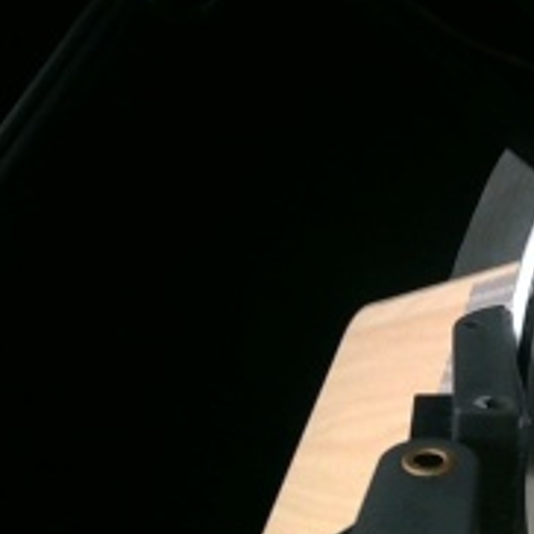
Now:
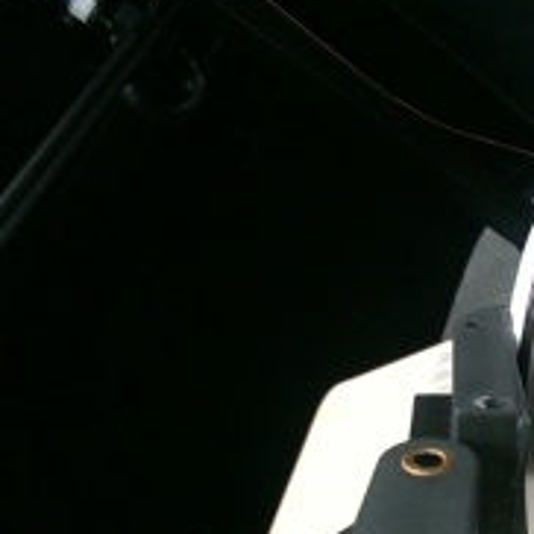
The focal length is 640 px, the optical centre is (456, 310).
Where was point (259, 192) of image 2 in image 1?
[278, 102]
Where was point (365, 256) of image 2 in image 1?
[382, 174]
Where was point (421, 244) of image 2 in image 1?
[438, 164]
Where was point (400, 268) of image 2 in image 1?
[417, 187]
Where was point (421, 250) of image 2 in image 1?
[438, 170]
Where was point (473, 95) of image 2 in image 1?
[501, 9]
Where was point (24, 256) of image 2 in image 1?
[46, 159]
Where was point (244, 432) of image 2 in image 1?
[261, 343]
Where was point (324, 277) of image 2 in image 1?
[341, 193]
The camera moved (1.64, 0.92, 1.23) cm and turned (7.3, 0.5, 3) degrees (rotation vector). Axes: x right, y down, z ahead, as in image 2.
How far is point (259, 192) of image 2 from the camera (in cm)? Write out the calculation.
Match in image 1: (278, 102)
Lens distortion: small
Without the rotation = (278, 102) rotated by (-7.3, -0.5, -3) degrees = (269, 198)
Shift in x = 269 − 259 = 10 px
Pixels from centre = 269 − 456 = -187 px
Depth = (focal length × move right − pixels from centre × move ahead) ÷ shift = (640 × 1.64 − (-187) × 1.23) ÷ 10 = (1049.6 − (-230.01)) ÷ 10 = 1279.61 ÷ 10 = 128.0 cm
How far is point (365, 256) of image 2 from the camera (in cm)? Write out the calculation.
Match in image 1: (382, 174)
Lens distortion: small
Without the rotation = (382, 174) rotated by (-7.3, -0.5, -3) degrees = (373, 261)
Shift in x = 373 − 365 = 8 px, too small to triangulate
Estimated depth ≈ 144.3 cm
